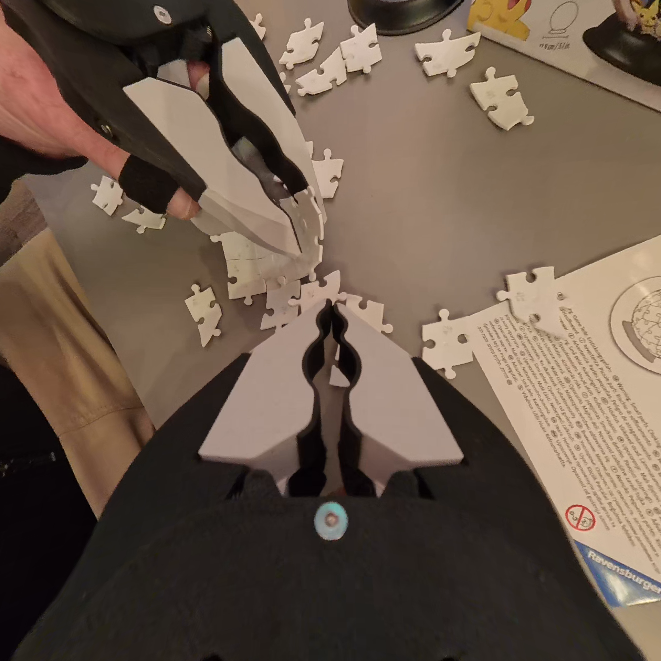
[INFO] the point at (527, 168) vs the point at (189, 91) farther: The point at (527, 168)
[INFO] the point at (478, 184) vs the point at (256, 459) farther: The point at (478, 184)
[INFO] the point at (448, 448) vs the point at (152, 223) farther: The point at (152, 223)
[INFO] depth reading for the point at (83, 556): 1.9 inches
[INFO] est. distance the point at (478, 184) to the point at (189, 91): 6.3 inches
